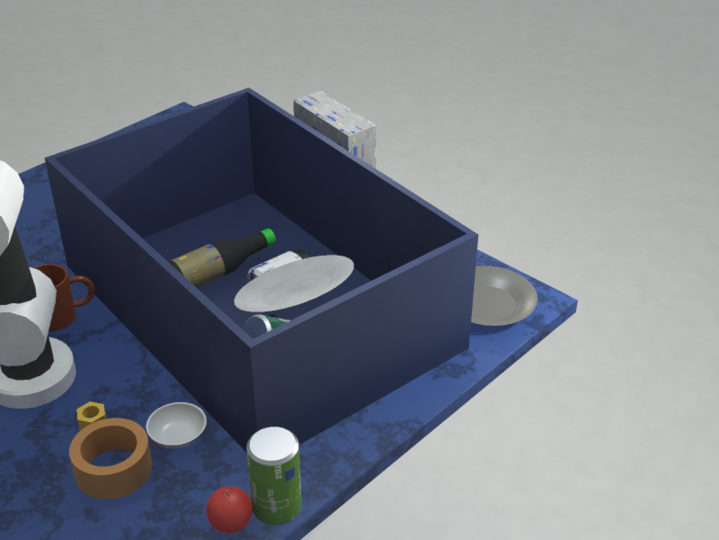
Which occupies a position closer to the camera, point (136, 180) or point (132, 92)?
point (136, 180)

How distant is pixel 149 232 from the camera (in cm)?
187.0

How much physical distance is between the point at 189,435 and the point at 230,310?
287 mm

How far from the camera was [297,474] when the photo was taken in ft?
4.324

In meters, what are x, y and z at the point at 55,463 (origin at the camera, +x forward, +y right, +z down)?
(1.435, -0.426, 0.270)

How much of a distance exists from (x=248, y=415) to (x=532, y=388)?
153.1 cm

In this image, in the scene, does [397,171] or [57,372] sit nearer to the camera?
[57,372]

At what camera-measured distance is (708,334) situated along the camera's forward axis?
296.6 centimetres

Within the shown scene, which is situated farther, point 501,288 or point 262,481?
point 501,288

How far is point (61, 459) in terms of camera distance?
1.441 meters

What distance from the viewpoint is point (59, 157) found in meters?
1.676

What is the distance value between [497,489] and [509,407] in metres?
0.289

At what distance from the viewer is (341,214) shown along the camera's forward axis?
5.780 feet

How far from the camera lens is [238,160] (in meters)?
1.924

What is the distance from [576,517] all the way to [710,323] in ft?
2.895

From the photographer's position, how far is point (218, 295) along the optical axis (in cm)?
173.2

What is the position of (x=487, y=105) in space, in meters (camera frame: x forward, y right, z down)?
(4.084, 0.510, -0.653)
